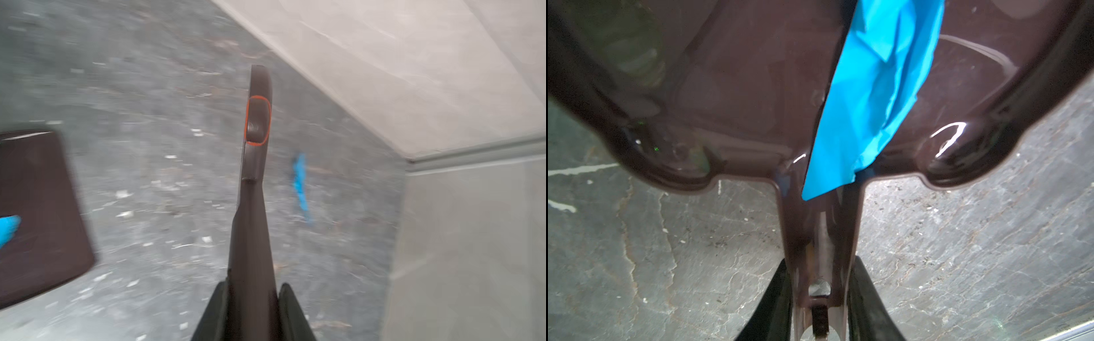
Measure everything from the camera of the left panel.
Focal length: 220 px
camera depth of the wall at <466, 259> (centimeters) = 45.4
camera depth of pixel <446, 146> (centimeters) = 53.0
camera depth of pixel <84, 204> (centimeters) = 25.1
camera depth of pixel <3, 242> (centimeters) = 21.2
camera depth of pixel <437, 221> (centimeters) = 52.1
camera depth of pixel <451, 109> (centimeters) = 44.6
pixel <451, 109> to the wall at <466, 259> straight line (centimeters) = 26.5
